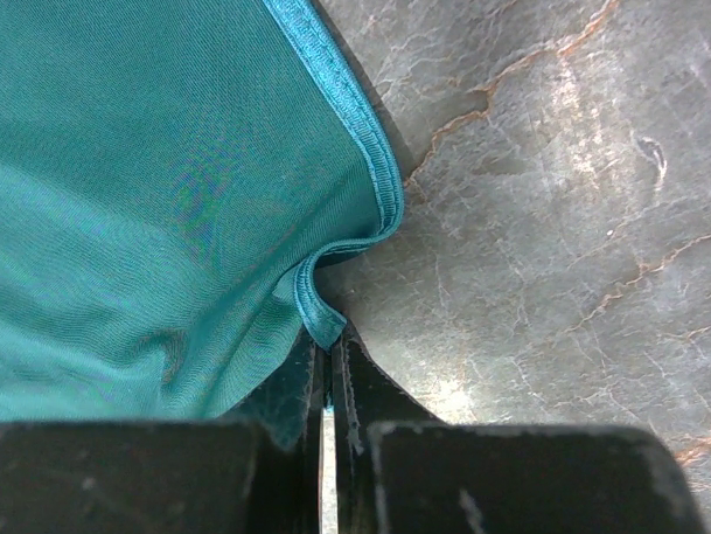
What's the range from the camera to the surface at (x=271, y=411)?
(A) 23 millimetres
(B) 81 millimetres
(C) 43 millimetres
B
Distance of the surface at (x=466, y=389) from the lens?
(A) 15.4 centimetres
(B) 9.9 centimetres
A
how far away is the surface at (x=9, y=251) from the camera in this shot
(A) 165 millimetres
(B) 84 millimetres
A
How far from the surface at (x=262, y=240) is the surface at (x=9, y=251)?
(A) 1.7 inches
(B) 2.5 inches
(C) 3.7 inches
C
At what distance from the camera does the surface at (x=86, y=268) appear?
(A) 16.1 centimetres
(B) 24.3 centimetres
A
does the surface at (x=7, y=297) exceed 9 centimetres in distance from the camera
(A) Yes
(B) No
A
